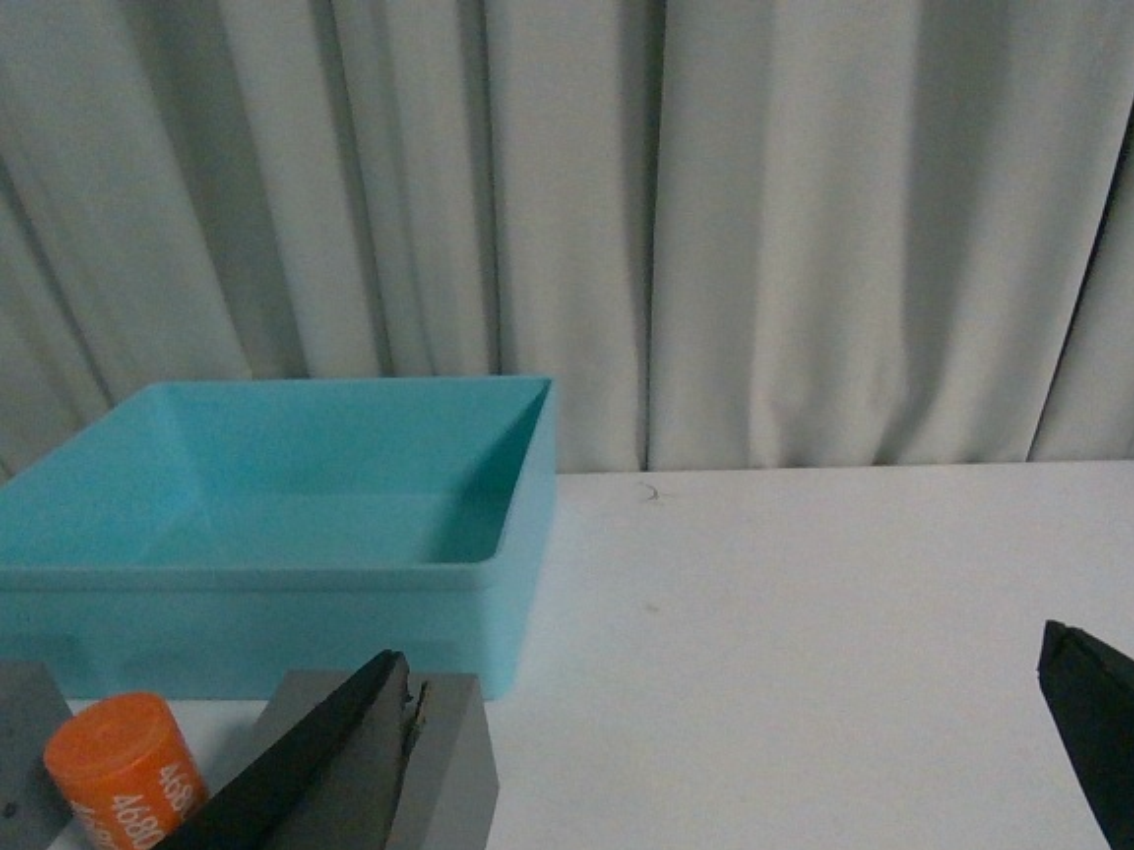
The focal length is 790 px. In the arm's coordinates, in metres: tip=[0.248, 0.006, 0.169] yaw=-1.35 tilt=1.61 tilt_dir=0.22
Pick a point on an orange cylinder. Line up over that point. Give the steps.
Orange cylinder: pixel (121, 762)
Spot straight below the gripper: below the picture
Error right in the picture ≈ -0.224 m
Error up in the picture ≈ 0.150 m
Picture right, in the arm's axes = (cos(yaw), sin(yaw)) = (cos(-1.35), sin(-1.35)) = (0.219, -0.976)
Picture up, in the arm's axes = (-sin(yaw), cos(yaw)) = (0.976, 0.219)
Move = error right * picture right + error up * picture up = -0.224 * (0.219, -0.976) + 0.150 * (0.976, 0.219) = (0.097, 0.251) m
New position = tip + move = (0.248, 0.006) + (0.097, 0.251) = (0.345, 0.257) m
Length of the move = sqrt(0.097^2 + 0.251^2) = 0.269 m
Lined up before the move (within 0.02 m)? 0.269 >= 0.02, so no
